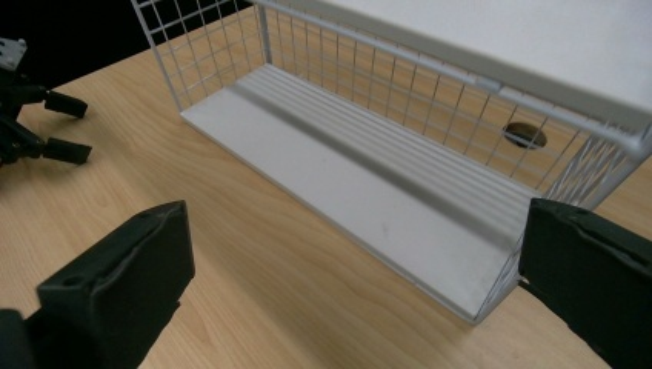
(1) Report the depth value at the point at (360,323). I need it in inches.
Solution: 10.3 inches
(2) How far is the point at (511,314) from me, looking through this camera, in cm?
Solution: 26.5 centimetres
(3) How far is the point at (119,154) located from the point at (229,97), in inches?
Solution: 5.9 inches
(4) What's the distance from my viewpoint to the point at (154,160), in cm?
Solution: 37.9 centimetres
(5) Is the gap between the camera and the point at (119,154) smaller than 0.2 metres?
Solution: no
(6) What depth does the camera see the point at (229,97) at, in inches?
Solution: 17.3 inches
